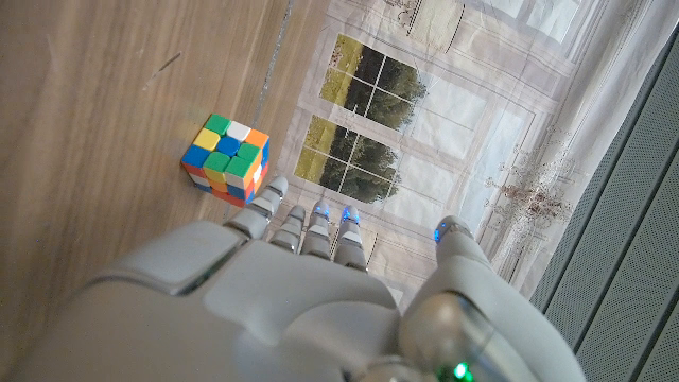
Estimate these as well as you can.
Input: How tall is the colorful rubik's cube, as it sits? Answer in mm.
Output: 55 mm
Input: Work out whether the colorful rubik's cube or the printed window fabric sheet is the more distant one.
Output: The printed window fabric sheet
